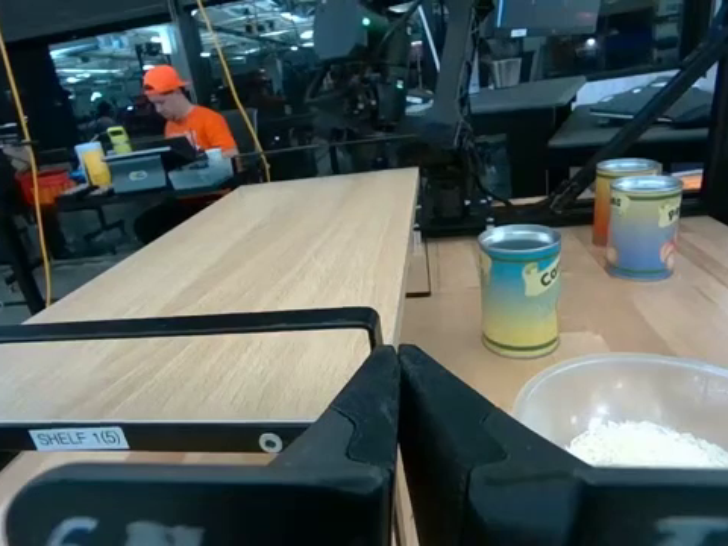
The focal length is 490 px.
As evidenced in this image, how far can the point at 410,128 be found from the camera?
548 millimetres

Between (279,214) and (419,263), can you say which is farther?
(419,263)

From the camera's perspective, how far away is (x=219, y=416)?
0.501ft

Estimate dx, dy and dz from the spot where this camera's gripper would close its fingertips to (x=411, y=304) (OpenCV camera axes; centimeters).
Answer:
(4.7, 1.5, 44.5)

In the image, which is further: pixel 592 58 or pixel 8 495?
pixel 592 58

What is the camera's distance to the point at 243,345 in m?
0.192

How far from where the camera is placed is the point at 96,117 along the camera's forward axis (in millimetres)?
3336

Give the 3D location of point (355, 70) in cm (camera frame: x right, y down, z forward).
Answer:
(-0.9, -21.9, 53.1)

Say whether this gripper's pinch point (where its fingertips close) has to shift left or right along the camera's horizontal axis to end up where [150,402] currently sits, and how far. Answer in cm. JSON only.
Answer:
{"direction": "left", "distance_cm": 7.9}

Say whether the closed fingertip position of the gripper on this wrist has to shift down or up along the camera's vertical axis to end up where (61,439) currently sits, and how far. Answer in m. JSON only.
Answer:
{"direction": "down", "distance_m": 0.035}

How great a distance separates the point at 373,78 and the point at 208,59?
10.496 ft

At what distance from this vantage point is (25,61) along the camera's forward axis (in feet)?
10.403

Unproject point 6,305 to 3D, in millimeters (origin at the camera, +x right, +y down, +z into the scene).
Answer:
(-2153, 197, 2857)

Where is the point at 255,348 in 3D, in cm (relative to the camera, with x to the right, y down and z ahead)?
(-4.2, 2.9, 19.0)

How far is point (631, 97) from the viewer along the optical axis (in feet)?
3.752

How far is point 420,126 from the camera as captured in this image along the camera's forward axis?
0.539 metres

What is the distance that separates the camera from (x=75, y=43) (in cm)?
318.3

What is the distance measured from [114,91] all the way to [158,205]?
157.7 centimetres

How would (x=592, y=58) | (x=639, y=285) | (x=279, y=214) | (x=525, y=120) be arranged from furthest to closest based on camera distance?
(x=592, y=58) > (x=525, y=120) > (x=639, y=285) > (x=279, y=214)

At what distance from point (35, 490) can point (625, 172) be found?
0.670 m

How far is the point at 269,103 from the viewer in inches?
133.77

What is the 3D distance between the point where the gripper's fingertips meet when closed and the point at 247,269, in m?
0.191

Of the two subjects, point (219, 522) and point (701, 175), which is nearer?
point (219, 522)

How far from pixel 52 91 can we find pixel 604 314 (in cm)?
385.8

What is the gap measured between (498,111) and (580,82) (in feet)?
1.371

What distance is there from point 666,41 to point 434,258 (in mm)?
3882

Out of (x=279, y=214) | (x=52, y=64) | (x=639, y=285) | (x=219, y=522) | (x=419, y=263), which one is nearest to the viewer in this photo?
(x=219, y=522)
